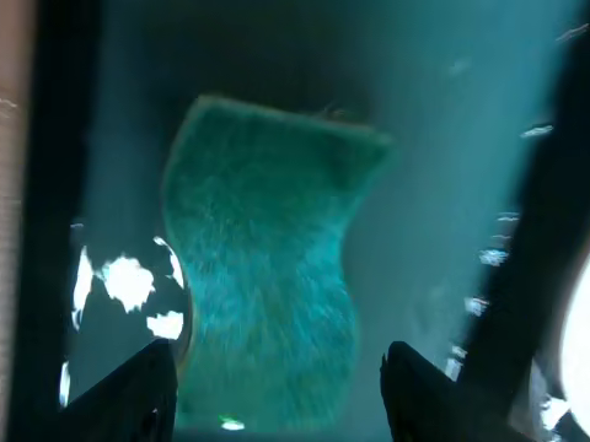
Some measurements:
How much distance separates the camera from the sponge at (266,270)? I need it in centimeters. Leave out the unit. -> 13.6
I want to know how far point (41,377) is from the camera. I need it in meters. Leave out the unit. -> 0.156
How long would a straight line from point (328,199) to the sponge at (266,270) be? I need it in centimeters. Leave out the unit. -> 3.2
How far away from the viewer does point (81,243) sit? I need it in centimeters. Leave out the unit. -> 14.3
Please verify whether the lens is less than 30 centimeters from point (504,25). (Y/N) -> Y
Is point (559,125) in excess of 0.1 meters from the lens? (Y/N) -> Y
